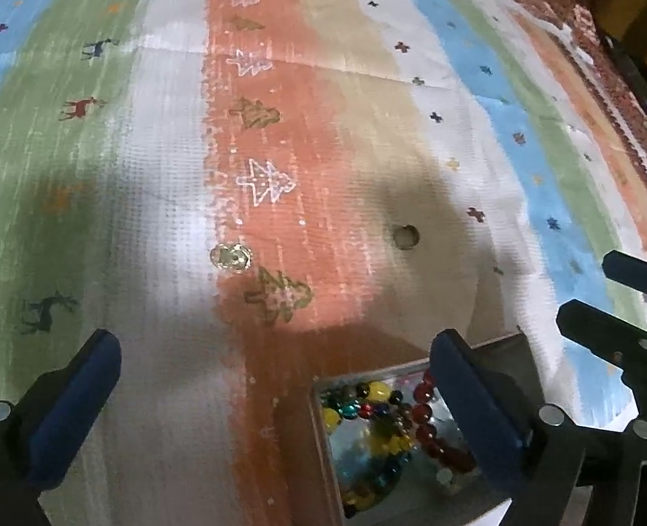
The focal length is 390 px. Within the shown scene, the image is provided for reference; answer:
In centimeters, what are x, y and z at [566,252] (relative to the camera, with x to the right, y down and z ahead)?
(26.9, -0.5, 36.3)

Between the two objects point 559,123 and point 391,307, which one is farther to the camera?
point 559,123

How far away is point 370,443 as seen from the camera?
0.214 m

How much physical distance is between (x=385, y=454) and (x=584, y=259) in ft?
1.083

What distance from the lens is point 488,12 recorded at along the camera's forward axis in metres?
0.606

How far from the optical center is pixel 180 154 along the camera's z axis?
250 millimetres

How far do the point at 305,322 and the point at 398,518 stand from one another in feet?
0.460

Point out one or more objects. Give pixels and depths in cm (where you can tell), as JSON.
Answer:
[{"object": "dark red bead bracelet", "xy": [431, 431]}, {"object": "striped mat", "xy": [168, 141], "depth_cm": 25.1}, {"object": "small metal tin", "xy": [334, 488], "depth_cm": 13.8}, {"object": "multicoloured bead bracelet", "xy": [368, 410]}]

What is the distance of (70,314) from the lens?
0.181 metres

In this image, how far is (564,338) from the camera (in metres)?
0.307

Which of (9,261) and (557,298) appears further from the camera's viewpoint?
(557,298)

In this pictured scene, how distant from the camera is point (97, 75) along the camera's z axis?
250mm

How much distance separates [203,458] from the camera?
18.1 centimetres

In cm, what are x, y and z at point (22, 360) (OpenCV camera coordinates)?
(-16.2, 5.9, 15.9)

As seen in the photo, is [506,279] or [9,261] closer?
[9,261]

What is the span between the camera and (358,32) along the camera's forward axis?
0.396 m

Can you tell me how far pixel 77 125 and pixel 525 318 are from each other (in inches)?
15.36

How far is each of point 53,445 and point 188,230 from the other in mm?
183
